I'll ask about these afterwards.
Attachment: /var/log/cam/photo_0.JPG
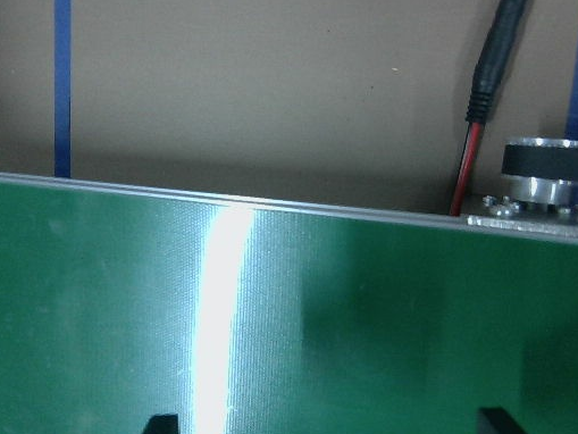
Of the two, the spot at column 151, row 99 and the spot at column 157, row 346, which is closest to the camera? the spot at column 157, row 346
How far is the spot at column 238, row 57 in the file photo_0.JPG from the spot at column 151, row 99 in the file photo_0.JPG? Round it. 5 cm
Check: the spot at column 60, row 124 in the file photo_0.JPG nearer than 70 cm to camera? yes
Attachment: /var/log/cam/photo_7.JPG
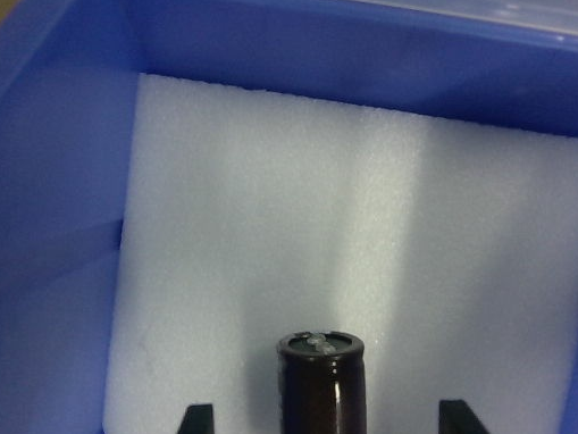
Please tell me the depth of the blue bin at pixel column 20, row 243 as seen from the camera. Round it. 13 cm
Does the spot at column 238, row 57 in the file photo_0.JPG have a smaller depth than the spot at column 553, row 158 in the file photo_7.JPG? no
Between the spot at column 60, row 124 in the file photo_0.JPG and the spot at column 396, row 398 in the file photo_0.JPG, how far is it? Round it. 21 cm
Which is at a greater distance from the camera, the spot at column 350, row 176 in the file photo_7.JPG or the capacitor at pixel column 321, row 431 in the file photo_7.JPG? the spot at column 350, row 176 in the file photo_7.JPG
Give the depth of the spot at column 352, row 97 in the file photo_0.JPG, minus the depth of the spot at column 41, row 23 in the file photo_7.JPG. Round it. 10 cm
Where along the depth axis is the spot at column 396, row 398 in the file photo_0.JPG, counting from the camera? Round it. 17 cm
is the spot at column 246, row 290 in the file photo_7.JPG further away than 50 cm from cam no
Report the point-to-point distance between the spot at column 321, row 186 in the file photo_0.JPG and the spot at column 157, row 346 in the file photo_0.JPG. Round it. 10 cm
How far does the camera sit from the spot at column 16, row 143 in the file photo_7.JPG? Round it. 12 cm
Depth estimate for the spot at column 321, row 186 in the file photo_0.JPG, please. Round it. 24 cm
